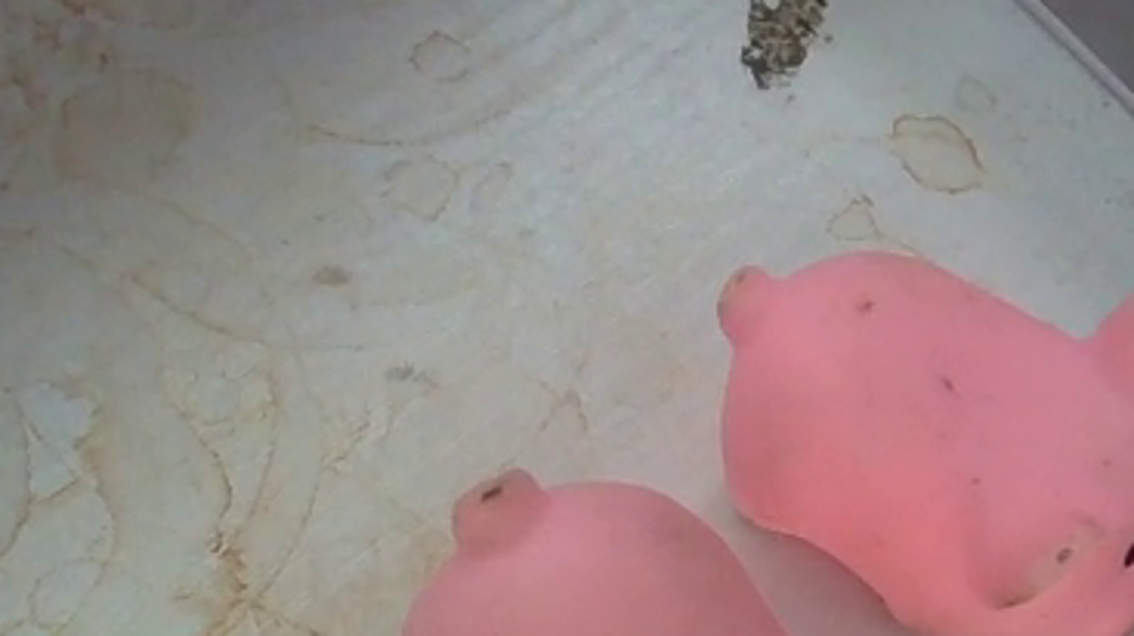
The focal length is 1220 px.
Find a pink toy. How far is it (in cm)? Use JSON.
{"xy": [925, 433], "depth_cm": 10.4}
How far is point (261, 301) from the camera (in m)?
0.128
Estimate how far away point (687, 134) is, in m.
0.142
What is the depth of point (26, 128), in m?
0.132
